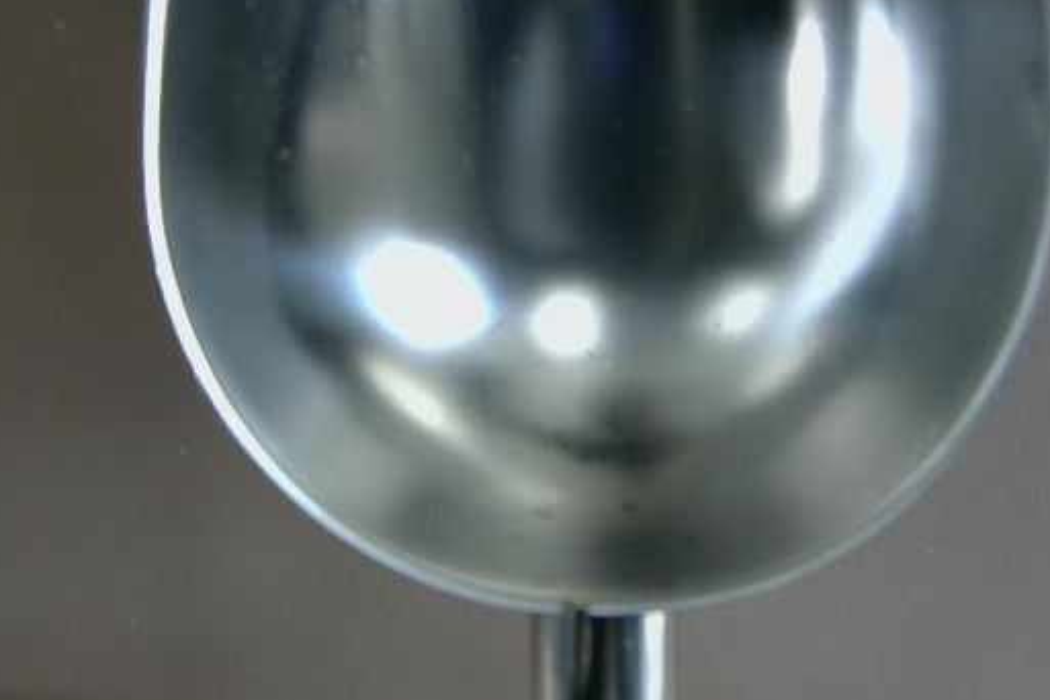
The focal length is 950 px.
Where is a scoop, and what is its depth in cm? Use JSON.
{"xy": [604, 162], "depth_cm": 12.8}
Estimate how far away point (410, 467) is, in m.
0.12
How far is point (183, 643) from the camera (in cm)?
20.7
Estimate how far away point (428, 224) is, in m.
0.13
